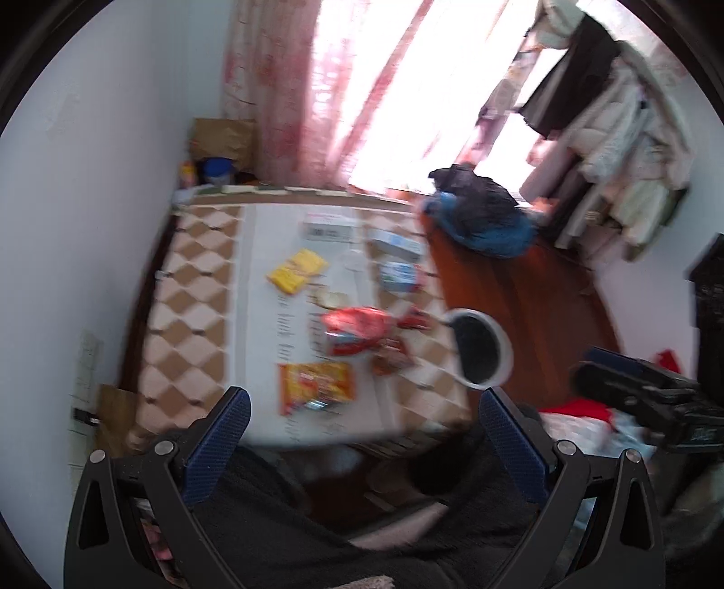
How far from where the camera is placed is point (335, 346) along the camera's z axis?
0.419 metres

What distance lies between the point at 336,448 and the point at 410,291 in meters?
0.533

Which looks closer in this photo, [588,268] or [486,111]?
[486,111]

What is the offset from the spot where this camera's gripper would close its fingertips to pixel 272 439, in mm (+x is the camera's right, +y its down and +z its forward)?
(-138, 164, 238)

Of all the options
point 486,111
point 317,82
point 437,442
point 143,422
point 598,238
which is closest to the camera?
point 143,422

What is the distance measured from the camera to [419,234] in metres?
0.670

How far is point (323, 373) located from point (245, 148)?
3.696 feet

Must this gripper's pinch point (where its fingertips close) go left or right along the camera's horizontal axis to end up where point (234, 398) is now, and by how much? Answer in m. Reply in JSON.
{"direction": "left", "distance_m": 0.050}

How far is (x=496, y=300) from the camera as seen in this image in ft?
4.147

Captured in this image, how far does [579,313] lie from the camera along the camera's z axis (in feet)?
4.745

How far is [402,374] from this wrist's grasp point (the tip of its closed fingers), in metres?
0.359

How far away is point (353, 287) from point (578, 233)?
1350 millimetres

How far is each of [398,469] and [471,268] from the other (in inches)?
39.48

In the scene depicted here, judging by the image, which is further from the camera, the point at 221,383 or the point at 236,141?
the point at 236,141

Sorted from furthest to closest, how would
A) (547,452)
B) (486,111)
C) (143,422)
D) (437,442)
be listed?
(486,111), (437,442), (143,422), (547,452)

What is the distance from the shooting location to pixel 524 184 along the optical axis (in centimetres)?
105.8

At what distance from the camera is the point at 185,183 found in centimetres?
95.8

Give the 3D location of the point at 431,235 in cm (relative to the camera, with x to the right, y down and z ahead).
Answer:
(34.6, -36.4, 136.3)

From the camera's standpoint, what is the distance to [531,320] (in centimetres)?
127.0

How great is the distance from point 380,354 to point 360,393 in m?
0.072

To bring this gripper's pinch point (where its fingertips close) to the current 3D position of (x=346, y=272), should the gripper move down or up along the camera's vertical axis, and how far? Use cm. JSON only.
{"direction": "up", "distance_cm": 10.5}

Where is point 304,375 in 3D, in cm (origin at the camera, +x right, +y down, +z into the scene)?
(-9.3, 10.6, 41.7)

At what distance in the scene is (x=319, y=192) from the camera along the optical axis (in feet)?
2.168

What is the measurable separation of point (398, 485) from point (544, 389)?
85.1cm

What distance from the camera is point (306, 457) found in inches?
28.63

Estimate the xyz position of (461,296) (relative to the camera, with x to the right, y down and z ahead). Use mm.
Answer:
(441, -49, 1212)
